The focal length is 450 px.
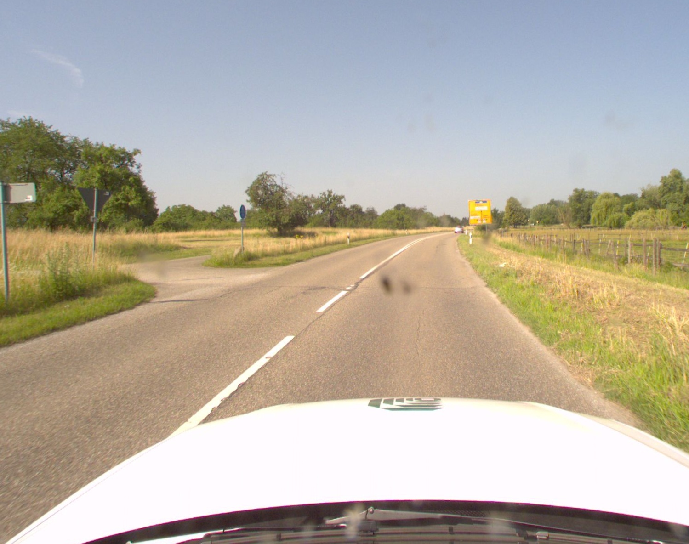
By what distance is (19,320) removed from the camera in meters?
7.74

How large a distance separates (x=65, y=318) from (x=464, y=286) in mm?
8631

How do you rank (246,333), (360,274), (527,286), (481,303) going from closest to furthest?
(246,333) → (481,303) → (527,286) → (360,274)

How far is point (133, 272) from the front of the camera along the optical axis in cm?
1301

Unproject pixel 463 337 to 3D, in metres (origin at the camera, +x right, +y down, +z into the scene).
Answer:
(1.73, 0.93, 6.33)

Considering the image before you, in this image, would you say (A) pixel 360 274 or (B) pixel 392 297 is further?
(A) pixel 360 274

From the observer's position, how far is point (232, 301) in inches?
394

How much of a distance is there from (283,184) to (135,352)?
45966mm

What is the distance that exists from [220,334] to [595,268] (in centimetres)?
1671

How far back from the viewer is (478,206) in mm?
61061

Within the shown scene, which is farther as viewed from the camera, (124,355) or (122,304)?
(122,304)

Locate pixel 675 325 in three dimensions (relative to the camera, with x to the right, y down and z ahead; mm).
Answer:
(4251, 692, 5328)

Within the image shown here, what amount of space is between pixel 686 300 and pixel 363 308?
725cm

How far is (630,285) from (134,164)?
131ft

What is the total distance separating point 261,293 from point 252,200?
40656 millimetres

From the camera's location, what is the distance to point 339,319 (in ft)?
25.6

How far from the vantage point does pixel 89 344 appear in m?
6.66

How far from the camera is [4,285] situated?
8.46 metres

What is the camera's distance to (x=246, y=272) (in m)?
17.0

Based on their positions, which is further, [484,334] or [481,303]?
[481,303]

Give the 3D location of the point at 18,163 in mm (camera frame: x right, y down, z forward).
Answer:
(-36457, -12381, 54612)

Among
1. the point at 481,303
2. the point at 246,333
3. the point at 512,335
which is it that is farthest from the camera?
the point at 481,303

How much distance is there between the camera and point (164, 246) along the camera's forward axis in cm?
2715
